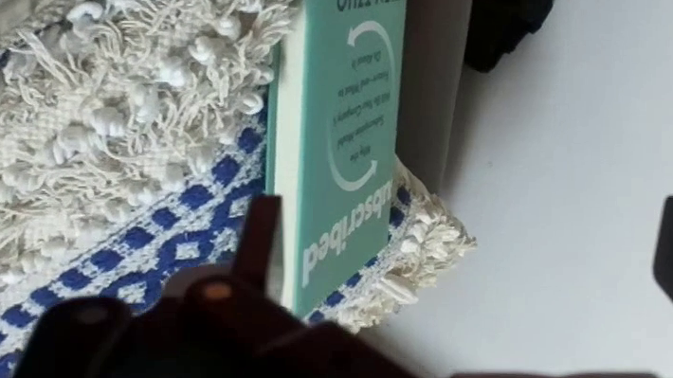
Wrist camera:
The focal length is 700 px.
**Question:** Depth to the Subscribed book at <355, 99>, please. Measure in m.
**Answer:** about 0.455 metres

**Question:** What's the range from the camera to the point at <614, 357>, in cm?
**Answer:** about 84.0 centimetres

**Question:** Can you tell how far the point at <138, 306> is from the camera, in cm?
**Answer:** about 44.3 centimetres

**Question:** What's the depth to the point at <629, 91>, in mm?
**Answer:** about 917 millimetres

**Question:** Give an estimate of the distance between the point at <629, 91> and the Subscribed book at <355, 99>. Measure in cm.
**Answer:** about 59.9 centimetres

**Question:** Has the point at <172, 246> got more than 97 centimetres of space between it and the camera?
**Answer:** no

